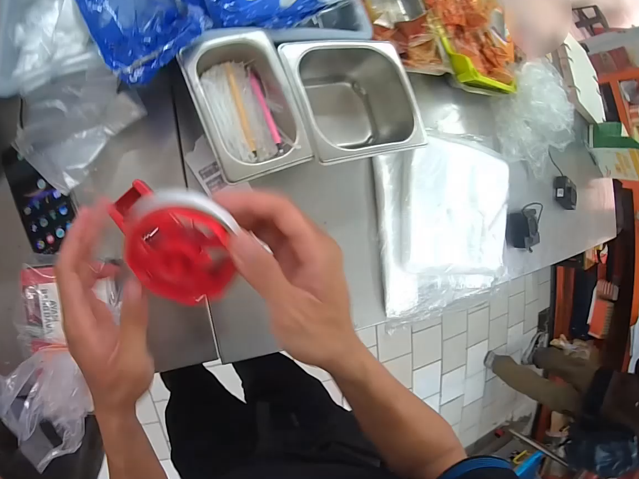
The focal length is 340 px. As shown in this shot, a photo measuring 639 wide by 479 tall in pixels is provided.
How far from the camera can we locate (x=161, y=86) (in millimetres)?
458

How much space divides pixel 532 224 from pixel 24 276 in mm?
860

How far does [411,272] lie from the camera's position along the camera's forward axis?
52.9 cm

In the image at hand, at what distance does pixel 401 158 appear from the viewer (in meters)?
0.524

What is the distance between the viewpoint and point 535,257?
0.692m

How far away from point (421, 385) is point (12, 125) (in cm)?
176.8

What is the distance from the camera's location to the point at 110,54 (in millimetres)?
271

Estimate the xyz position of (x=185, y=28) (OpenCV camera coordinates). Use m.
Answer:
(-0.136, -0.246, 0.313)

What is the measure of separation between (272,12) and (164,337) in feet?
1.769

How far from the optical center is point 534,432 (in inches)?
77.42

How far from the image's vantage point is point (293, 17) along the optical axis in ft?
1.205

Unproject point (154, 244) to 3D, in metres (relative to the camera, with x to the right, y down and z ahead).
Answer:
(-0.103, 0.001, 0.197)

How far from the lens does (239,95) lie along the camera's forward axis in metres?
0.390

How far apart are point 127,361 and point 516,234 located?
718mm

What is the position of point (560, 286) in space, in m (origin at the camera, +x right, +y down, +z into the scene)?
(1.558, 0.223, 1.768)

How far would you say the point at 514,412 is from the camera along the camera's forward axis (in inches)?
70.81
